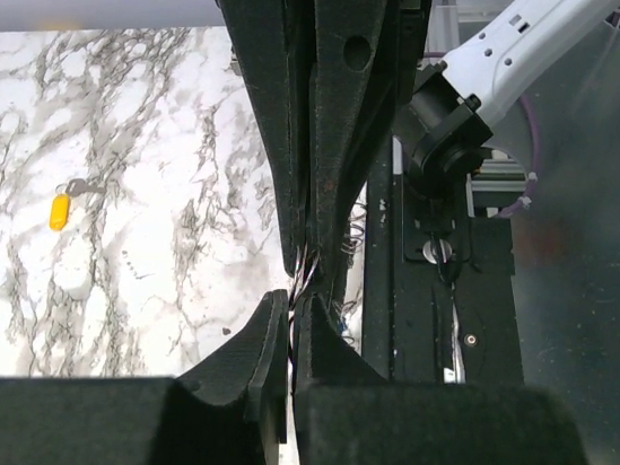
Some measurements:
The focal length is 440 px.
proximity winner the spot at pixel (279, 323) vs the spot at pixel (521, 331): the spot at pixel (279, 323)
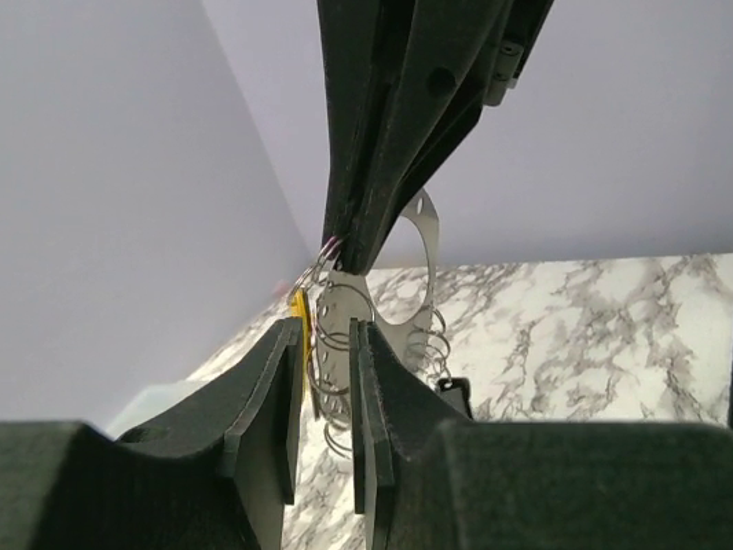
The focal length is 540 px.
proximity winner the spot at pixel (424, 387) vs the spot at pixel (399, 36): the spot at pixel (424, 387)
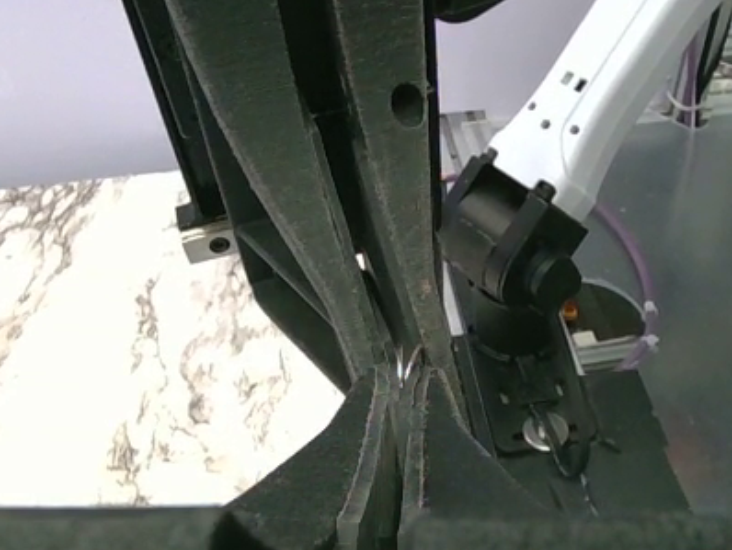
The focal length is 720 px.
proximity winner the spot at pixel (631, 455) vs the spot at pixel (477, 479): the spot at pixel (477, 479)
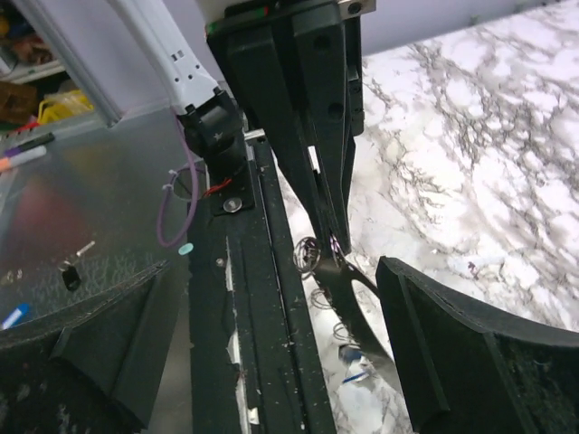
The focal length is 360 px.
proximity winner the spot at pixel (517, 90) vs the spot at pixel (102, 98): the spot at pixel (517, 90)
